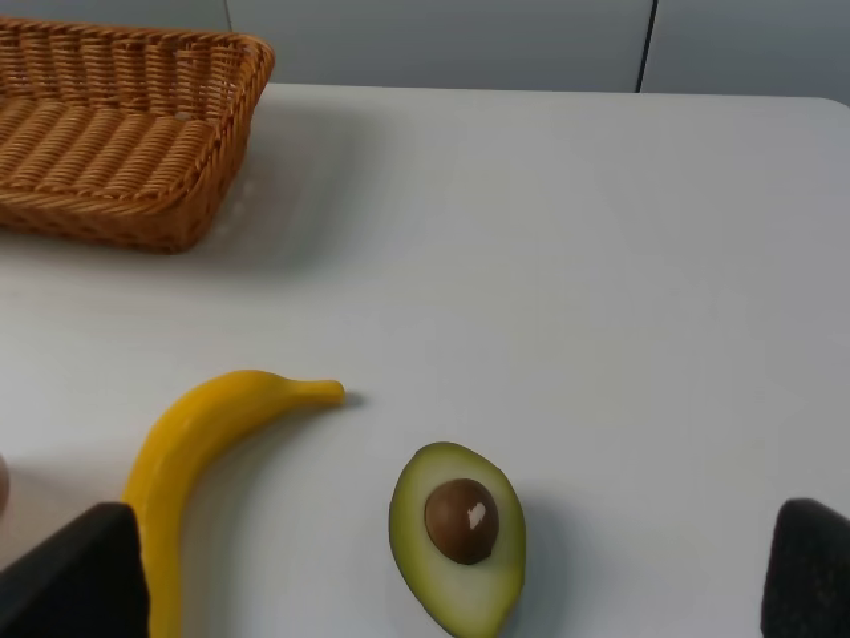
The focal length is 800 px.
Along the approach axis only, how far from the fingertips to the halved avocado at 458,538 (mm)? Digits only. 191
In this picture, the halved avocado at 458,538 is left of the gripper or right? right
